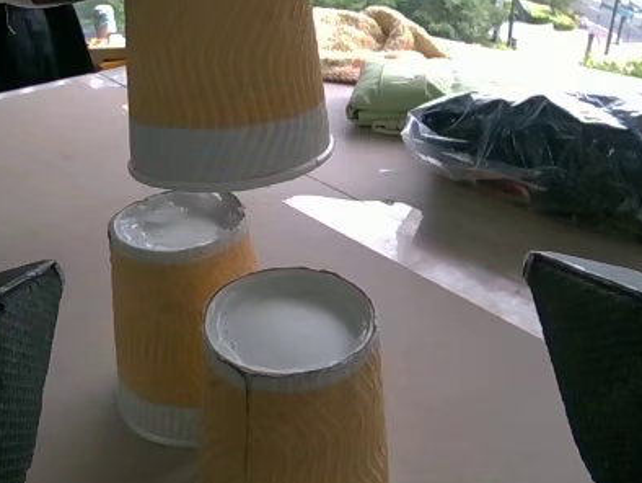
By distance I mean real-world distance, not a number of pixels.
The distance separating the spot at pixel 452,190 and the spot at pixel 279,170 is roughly 25.0 cm.
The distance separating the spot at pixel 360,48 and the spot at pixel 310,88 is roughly 54.2 cm.
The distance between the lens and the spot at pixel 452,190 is 44.6 cm.
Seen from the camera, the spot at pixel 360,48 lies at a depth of 73.3 cm.
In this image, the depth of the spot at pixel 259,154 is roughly 21.4 cm.
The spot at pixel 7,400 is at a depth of 7.5 cm.
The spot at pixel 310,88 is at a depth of 21.9 cm.
